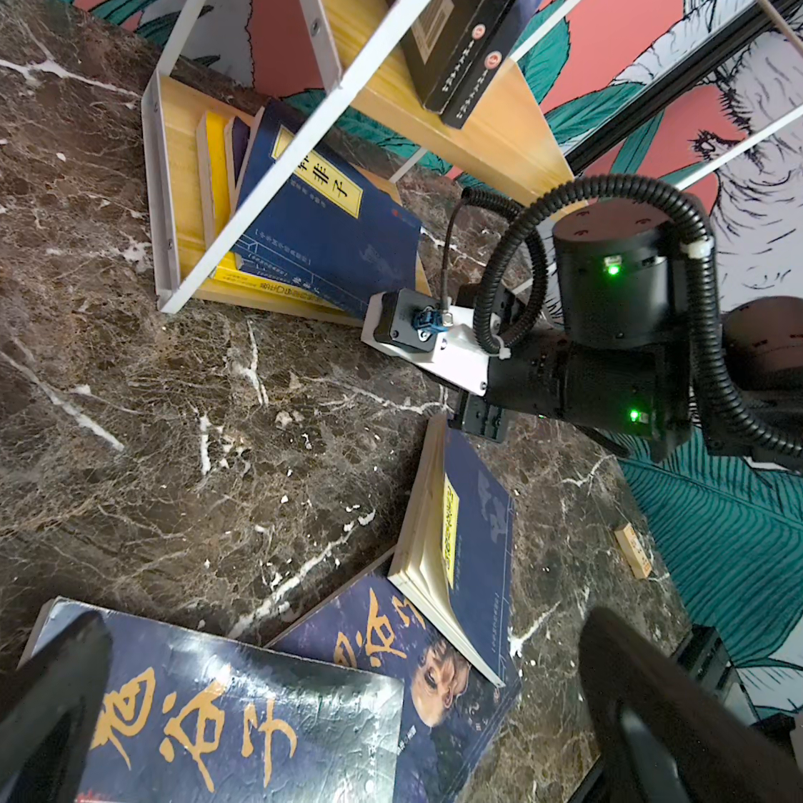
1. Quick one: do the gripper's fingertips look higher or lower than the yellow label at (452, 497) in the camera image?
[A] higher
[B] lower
[B]
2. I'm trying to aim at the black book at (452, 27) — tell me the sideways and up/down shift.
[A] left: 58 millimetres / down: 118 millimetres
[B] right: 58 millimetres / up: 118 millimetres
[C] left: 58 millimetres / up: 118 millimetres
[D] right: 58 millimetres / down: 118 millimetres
[B]
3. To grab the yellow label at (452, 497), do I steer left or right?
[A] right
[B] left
[A]
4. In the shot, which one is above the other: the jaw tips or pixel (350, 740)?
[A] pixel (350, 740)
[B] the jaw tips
[B]
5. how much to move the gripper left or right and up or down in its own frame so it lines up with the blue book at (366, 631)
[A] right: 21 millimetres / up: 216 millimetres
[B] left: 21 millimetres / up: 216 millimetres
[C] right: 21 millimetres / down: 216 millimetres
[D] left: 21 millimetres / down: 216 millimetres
[C]
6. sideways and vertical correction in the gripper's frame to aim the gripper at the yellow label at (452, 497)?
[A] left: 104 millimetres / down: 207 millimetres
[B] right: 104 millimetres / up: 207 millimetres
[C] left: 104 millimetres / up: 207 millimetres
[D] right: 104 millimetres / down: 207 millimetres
[D]
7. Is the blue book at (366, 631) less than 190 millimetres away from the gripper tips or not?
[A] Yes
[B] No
[B]
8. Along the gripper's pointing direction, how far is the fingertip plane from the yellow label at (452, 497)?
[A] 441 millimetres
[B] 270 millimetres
[B]
